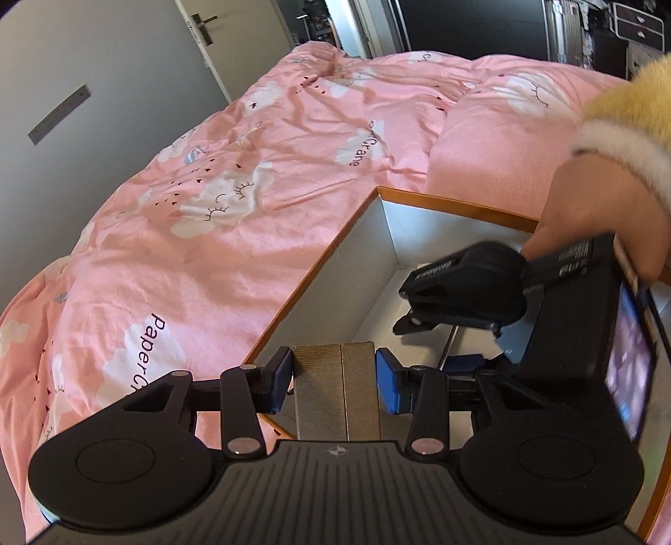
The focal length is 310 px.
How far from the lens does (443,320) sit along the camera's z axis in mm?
256

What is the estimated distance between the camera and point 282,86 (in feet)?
2.89

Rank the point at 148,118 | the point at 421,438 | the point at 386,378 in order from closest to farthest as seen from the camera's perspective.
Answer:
1. the point at 421,438
2. the point at 386,378
3. the point at 148,118

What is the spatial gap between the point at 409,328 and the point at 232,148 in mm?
623

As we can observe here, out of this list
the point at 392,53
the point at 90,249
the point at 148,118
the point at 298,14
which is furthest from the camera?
the point at 298,14

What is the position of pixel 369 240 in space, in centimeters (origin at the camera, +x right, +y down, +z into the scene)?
(3.3, -3.9, 30.5)

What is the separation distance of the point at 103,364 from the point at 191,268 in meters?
0.20

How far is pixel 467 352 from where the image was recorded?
0.28 metres

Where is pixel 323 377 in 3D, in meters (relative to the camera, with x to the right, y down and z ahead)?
(-0.006, 0.044, 0.139)

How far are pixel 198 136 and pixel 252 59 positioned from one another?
1.49 m

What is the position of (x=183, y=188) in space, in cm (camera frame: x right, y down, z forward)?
(-32.4, -19.5, 59.0)

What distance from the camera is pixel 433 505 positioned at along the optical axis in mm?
43

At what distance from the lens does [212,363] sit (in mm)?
360

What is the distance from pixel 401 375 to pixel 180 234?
0.50 meters

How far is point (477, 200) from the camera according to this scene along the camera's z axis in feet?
0.96

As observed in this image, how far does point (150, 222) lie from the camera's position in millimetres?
497

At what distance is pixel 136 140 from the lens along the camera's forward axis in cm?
147.7

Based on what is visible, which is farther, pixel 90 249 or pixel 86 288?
pixel 90 249

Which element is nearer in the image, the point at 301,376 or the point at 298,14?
the point at 301,376

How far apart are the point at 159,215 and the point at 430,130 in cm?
51.9

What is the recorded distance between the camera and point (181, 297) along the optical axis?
14.66 inches

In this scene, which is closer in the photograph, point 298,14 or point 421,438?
point 421,438

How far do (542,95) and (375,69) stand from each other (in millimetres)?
554
